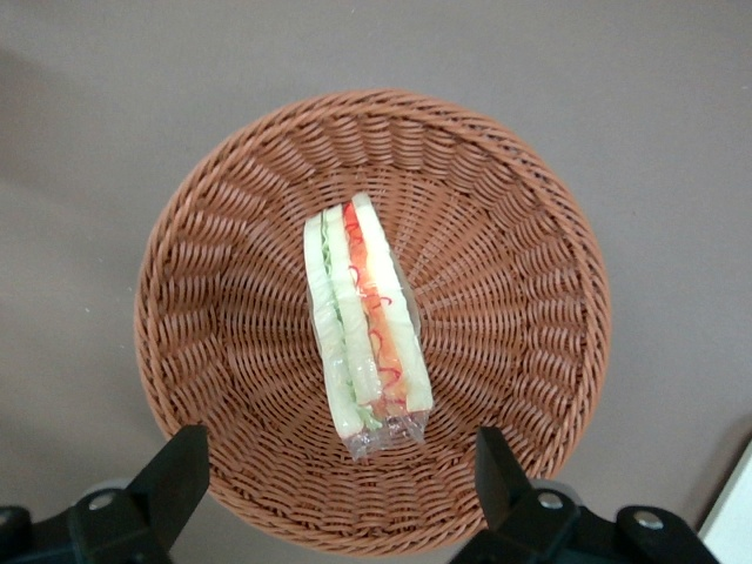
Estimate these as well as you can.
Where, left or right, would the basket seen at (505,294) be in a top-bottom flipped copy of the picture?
right
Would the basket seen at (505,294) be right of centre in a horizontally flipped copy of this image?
no
